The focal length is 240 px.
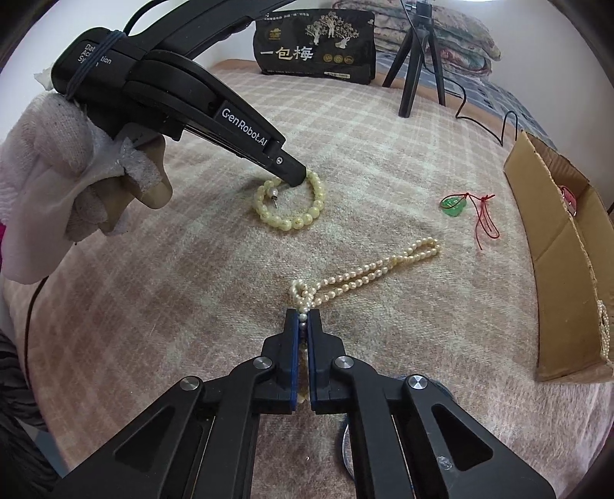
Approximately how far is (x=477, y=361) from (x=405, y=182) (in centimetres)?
14.6

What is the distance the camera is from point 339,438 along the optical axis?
8.8cm

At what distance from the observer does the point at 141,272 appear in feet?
0.47

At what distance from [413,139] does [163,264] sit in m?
0.27

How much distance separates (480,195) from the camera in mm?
169

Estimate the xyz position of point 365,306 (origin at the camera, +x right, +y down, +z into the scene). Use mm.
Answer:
(35, 28, 125)

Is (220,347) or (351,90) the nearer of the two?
(220,347)

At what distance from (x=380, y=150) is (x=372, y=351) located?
0.18 m

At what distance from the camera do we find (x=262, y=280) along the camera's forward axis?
0.444ft

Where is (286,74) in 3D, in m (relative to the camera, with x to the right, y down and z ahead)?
(-0.030, -0.349, 0.358)

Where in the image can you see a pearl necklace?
(383, 268)

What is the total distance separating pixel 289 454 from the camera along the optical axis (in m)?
0.08

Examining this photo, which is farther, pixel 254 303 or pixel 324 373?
pixel 254 303

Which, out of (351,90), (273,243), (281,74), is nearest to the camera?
(273,243)

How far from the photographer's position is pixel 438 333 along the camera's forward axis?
4.42 inches

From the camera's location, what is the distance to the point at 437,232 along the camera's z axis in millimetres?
148

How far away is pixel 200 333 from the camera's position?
11.9 centimetres

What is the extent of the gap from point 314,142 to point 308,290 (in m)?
0.15
